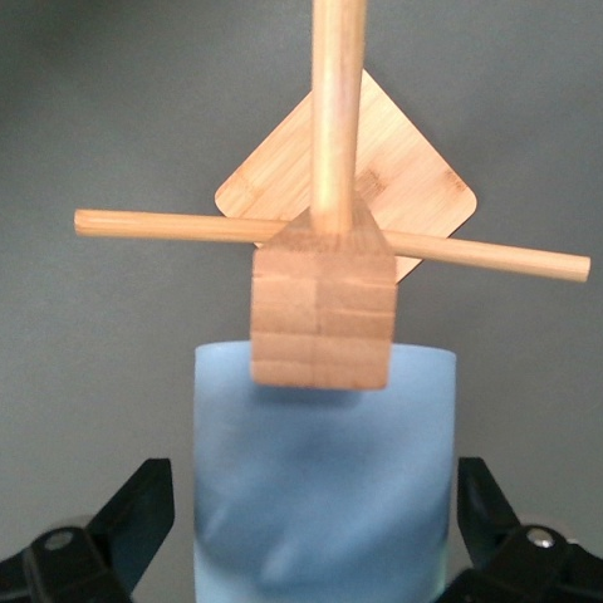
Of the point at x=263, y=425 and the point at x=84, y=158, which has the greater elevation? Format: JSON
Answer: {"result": "point at x=263, y=425"}
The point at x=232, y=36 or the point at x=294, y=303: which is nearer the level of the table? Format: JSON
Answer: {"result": "point at x=232, y=36"}
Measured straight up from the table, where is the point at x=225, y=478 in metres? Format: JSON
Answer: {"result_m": 0.316}
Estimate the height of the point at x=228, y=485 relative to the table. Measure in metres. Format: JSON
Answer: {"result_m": 0.316}
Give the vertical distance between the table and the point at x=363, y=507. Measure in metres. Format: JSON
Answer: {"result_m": 0.318}
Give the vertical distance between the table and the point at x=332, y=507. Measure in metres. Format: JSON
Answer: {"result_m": 0.319}
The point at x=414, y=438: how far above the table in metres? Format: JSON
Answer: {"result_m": 0.311}
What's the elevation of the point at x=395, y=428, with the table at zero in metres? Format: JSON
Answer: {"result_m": 0.312}
